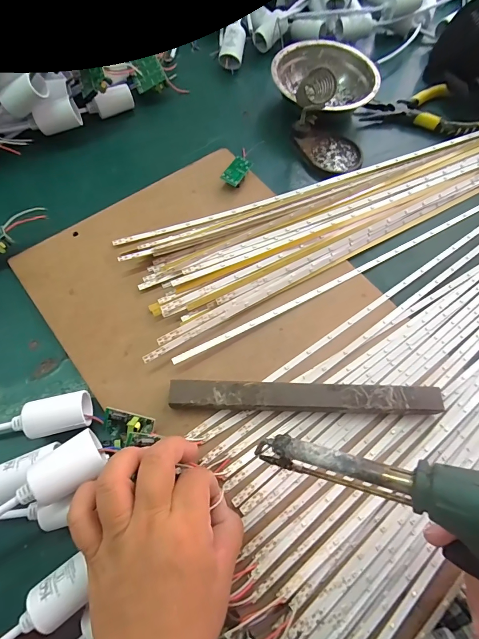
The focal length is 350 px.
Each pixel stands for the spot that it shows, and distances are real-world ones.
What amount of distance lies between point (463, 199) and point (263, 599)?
426 mm

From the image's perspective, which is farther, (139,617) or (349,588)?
(349,588)

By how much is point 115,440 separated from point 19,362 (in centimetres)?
11.6

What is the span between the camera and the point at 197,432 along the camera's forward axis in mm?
277

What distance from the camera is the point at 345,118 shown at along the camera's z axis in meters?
0.427

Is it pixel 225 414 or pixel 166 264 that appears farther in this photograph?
pixel 166 264

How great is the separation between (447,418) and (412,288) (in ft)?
0.401

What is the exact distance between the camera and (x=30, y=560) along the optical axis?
240 mm

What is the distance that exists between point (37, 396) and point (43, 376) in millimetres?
17

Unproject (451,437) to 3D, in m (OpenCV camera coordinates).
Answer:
(0.173, 0.096, 0.284)

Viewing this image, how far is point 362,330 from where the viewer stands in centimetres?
31.9

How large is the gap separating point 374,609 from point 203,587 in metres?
0.132

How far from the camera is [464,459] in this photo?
27.9cm

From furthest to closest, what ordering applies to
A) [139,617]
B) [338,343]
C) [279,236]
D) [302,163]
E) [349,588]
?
1. [302,163]
2. [279,236]
3. [338,343]
4. [349,588]
5. [139,617]

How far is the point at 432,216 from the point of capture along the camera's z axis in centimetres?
37.5

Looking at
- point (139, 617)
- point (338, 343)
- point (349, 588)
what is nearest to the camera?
point (139, 617)

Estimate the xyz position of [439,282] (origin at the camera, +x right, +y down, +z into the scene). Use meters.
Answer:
(0.196, -0.037, 0.342)

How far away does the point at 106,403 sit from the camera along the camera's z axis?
0.281m

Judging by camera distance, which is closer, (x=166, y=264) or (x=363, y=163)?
(x=166, y=264)

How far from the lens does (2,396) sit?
28.4 cm

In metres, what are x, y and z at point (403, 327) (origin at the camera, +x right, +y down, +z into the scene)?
(0.153, 0.008, 0.324)

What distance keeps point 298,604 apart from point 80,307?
0.932 feet

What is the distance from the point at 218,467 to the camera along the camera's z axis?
0.877 ft
